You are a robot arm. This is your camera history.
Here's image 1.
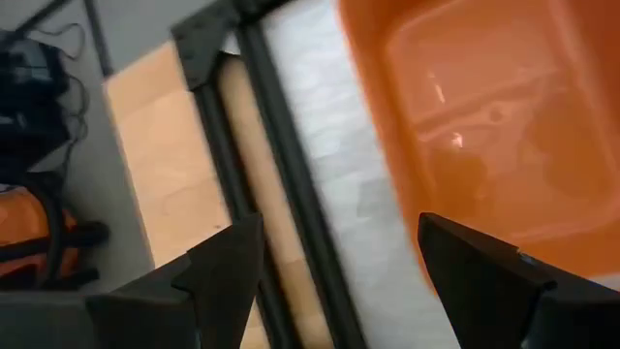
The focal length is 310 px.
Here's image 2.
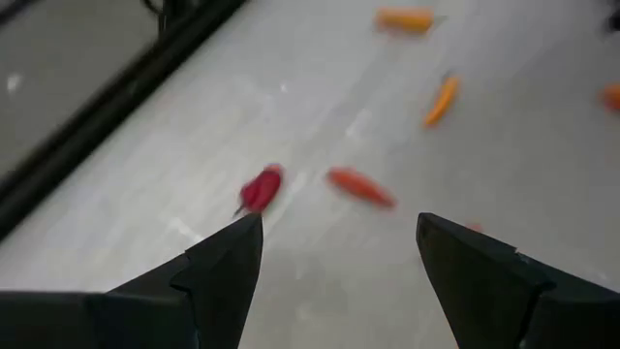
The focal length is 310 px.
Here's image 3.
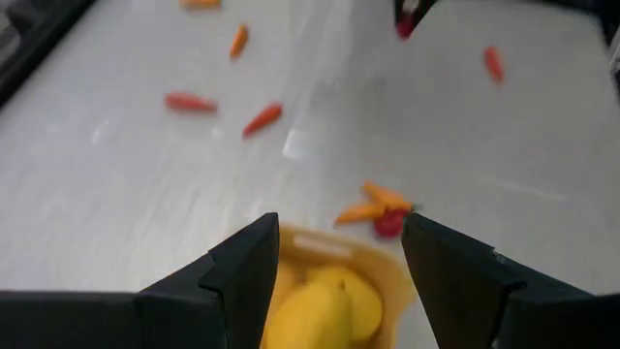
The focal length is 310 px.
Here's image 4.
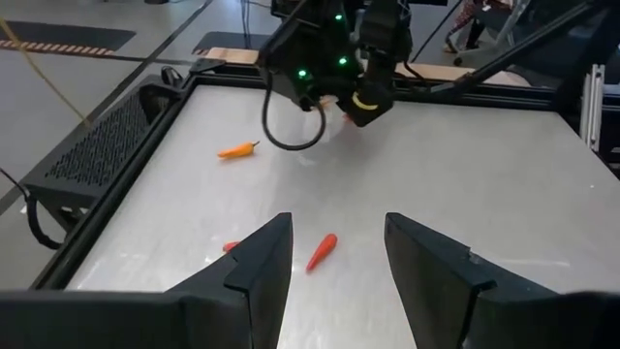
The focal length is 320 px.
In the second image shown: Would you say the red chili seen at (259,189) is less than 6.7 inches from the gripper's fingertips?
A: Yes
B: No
A
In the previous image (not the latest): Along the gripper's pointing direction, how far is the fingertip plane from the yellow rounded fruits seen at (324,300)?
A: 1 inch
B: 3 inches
B
